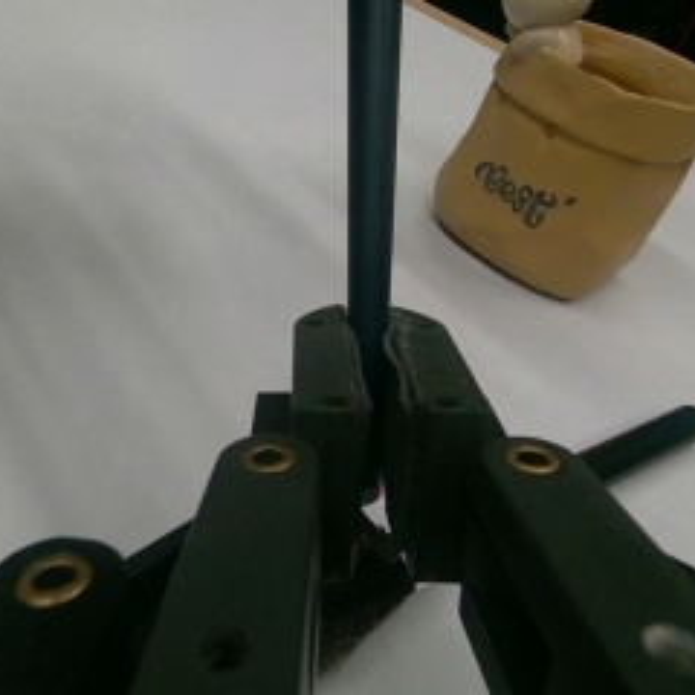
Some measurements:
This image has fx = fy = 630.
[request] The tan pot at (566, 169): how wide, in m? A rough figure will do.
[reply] Looks like 0.07 m.
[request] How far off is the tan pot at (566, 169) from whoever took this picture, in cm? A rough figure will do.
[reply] I'd say 21 cm.
